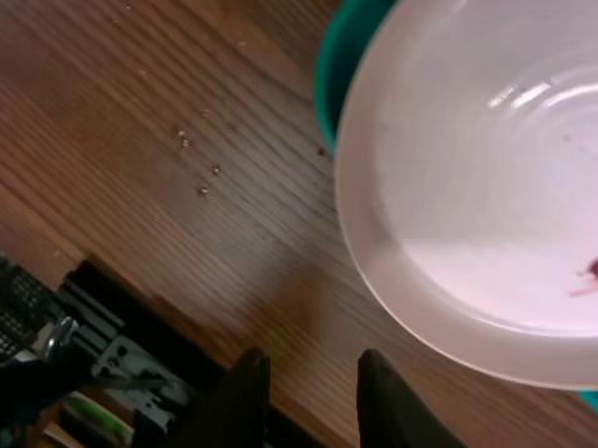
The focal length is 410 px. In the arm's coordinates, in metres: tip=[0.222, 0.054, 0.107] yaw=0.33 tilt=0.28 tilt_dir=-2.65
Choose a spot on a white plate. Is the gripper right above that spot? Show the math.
White plate: at (523, 169)
Spot straight below the gripper: (367, 213)
Gap right in the picture: about 0.057 m
Gap up in the picture: about 0.019 m
Picture right, in the arm's axes = (cos(yaw), sin(yaw)) = (cos(0.33), sin(0.33)) = (0.946, 0.324)
Picture up, in the arm's axes = (-sin(yaw), cos(yaw)) = (-0.324, 0.946)
Move = gap right * picture right + gap up * picture up = 0.057 * (0.946, 0.324) + 0.019 * (-0.324, 0.946) = (0.048, 0.036) m
New position = tip + move = (0.222, 0.054) + (0.048, 0.036) = (0.270, 0.090) m
Length of the move = sqrt(0.048^2 + 0.036^2) = 0.060 m
Lined up (within 0.02 m)? 0.060 >= 0.02, so no
